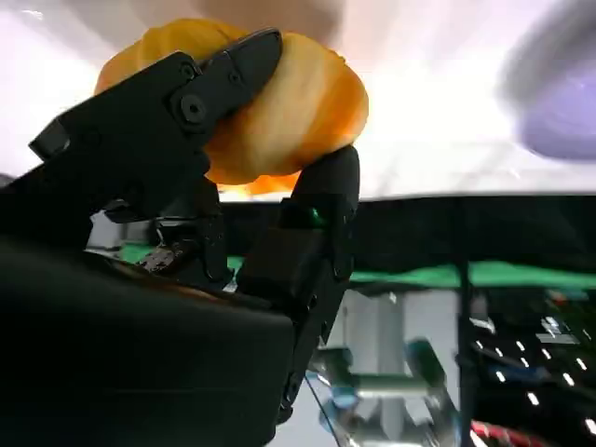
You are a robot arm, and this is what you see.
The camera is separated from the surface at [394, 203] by 31.6 inches.
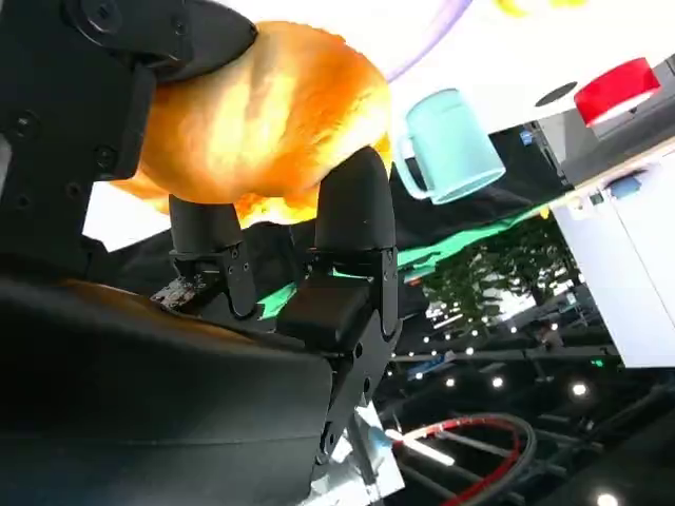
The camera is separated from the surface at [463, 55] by 13.7 inches.
